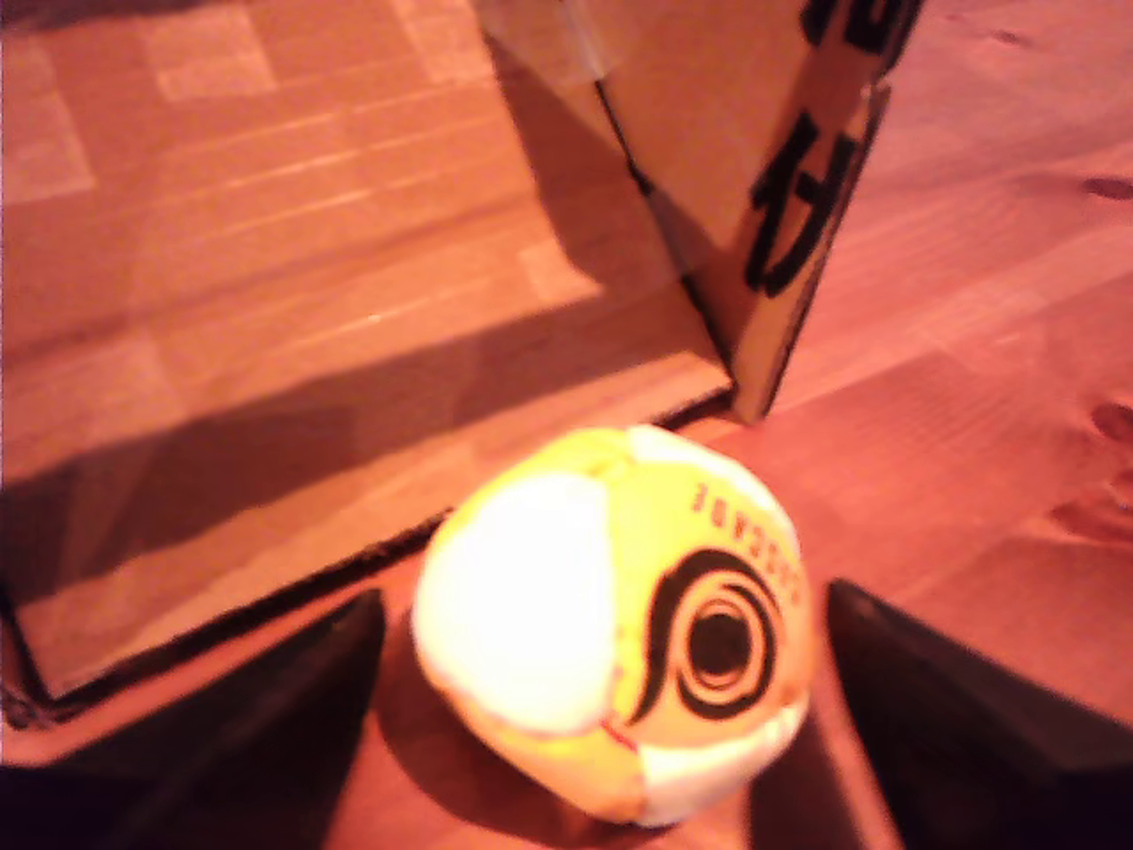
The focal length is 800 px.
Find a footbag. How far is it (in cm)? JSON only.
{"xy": [615, 622], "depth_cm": 10.5}
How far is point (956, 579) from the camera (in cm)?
15.9
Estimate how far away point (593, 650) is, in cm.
10.4
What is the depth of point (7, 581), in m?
0.136
